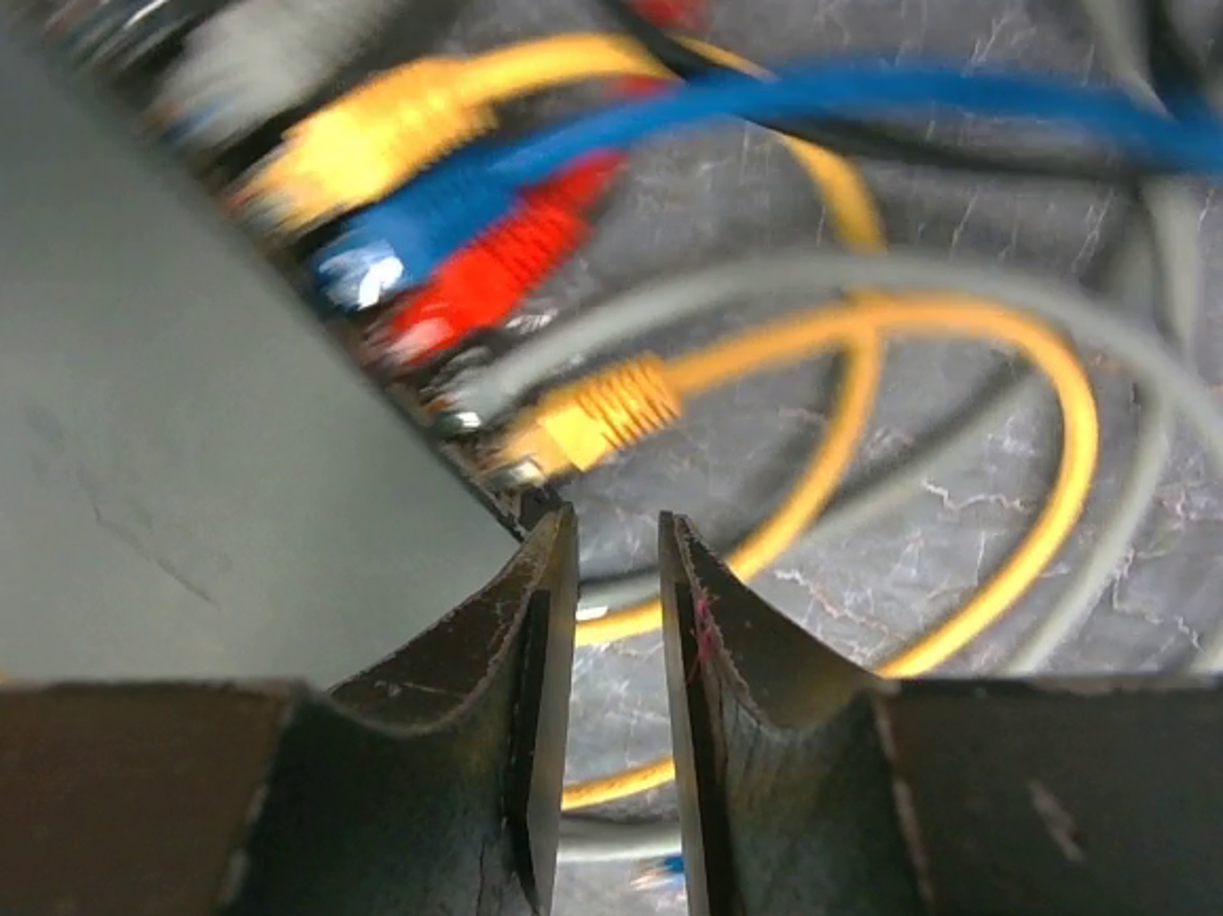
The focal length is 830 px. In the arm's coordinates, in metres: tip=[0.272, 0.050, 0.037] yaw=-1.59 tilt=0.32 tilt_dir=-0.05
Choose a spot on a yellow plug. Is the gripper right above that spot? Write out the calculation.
Yellow plug: pixel (591, 417)
Spot straight below the gripper: (614, 447)
Error right in the picture ≈ -0.004 m
Error up in the picture ≈ 0.016 m
Picture right, in the arm's axes = (cos(yaw), sin(yaw)) = (cos(-1.59), sin(-1.59)) = (-0.019, -1.000)
Picture up, in the arm's axes = (-sin(yaw), cos(yaw)) = (1.000, -0.019)
Move = error right × picture right + error up × picture up = -0.004 × (-0.019, -1.000) + 0.016 × (1.000, -0.019) = (0.016, 0.004) m
New position = tip + move = (0.272, 0.050) + (0.016, 0.004) = (0.288, 0.054) m
Length of the move = √(0.016² + 0.004²) = 0.016 m
Lined up (within 0.02 m)? 0.016 < 0.02, so yes
